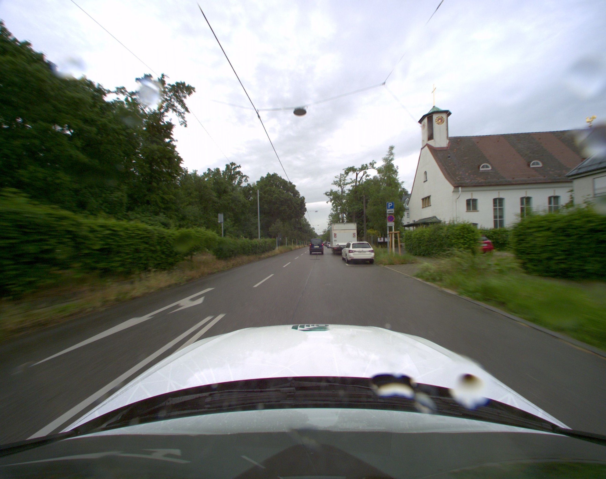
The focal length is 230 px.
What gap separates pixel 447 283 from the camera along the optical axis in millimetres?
7001

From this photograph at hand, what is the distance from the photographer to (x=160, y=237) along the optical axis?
834cm

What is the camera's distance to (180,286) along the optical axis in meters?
8.72

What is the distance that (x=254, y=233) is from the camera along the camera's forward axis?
42.4 metres

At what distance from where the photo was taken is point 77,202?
14385 mm

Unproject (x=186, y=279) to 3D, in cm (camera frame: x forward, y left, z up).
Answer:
(950, 506, -170)

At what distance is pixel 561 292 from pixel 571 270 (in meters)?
4.36

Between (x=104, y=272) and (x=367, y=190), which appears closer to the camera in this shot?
(x=104, y=272)

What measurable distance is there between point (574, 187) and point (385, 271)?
1742 cm

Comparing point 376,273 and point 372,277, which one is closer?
point 372,277

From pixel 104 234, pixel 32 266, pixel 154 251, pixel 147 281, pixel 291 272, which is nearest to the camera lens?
pixel 32 266

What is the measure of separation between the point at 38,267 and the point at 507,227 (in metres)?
14.6

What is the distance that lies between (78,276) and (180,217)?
14.6m

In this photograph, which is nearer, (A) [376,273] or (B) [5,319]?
(B) [5,319]

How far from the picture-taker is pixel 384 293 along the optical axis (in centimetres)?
630

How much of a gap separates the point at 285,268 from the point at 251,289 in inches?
229

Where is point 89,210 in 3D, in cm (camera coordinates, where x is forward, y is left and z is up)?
(1335, 1284, 162)

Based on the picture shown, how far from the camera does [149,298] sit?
6.90m

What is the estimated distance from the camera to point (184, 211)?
754 inches

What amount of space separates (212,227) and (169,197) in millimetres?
12656

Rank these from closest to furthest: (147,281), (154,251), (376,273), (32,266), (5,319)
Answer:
(5,319), (32,266), (147,281), (154,251), (376,273)

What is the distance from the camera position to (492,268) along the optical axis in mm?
7487

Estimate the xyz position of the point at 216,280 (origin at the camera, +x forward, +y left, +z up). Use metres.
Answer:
(9.54, 3.83, -1.77)
